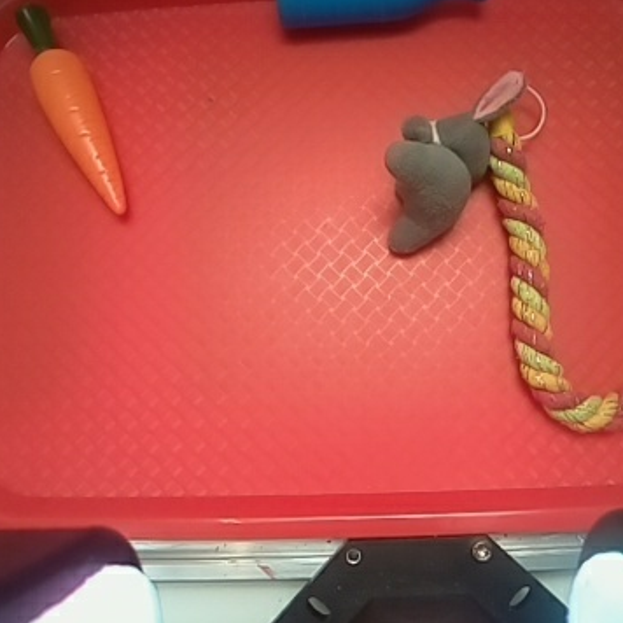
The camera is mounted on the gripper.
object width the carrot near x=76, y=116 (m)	0.027
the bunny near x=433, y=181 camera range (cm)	25.3
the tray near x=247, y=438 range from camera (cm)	28.6
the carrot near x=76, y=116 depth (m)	0.286
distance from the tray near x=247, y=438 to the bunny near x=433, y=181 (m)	0.150
